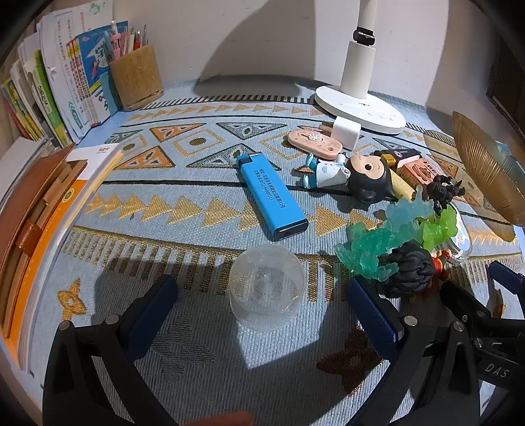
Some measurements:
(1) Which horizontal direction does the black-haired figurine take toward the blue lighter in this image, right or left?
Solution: left
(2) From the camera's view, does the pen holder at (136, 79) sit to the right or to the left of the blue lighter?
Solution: left
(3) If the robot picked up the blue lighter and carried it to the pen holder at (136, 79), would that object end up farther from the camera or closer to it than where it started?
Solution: farther
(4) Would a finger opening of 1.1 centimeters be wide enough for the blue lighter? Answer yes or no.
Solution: no
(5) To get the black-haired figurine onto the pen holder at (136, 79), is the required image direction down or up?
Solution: up
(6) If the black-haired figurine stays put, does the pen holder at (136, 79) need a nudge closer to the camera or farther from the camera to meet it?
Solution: closer
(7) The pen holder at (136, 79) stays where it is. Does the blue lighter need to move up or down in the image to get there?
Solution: up
